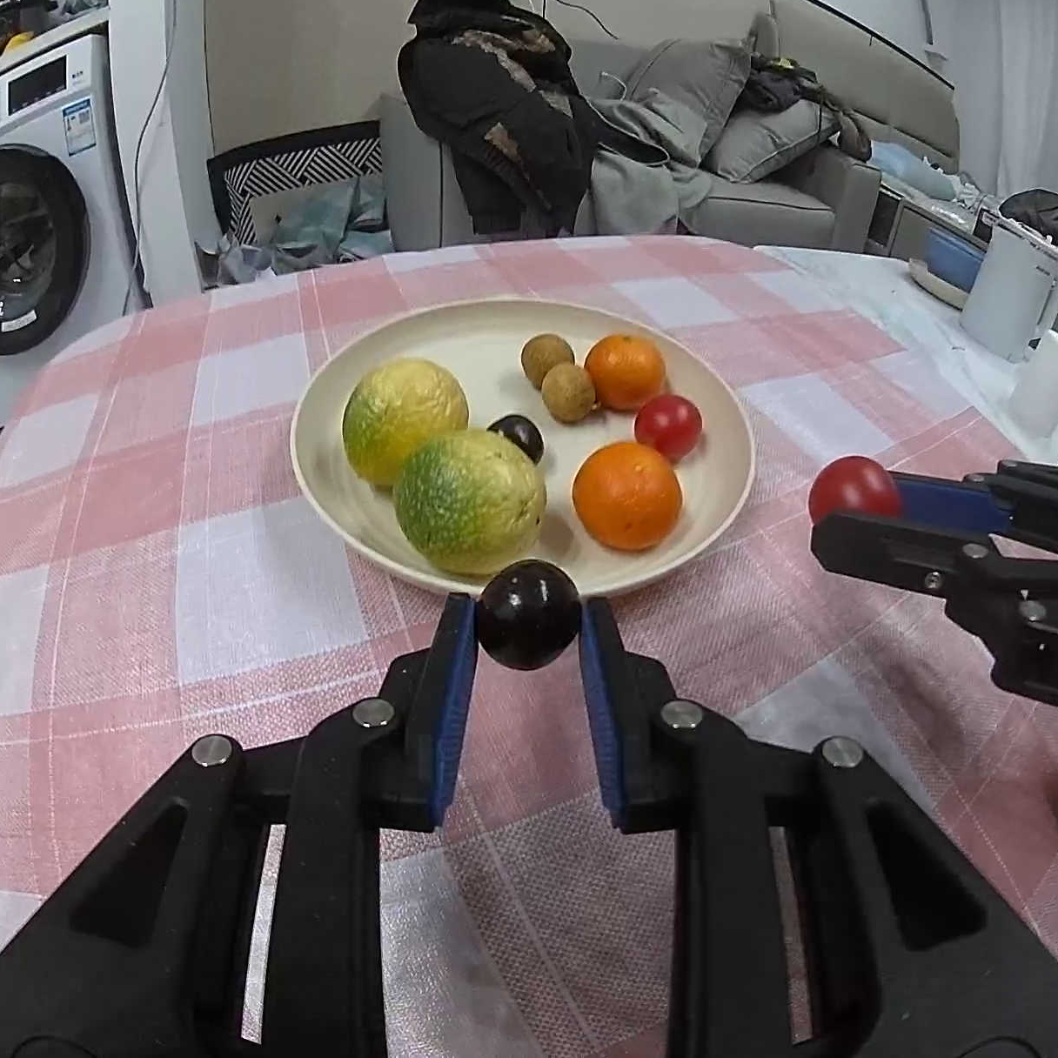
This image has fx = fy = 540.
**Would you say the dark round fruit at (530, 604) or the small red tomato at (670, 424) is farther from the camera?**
The small red tomato.

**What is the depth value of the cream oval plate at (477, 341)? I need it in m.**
Roughly 0.289 metres.

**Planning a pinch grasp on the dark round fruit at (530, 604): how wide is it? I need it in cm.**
Roughly 2.5 centimetres.

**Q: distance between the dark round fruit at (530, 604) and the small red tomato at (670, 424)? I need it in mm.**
Roughly 132 millimetres.

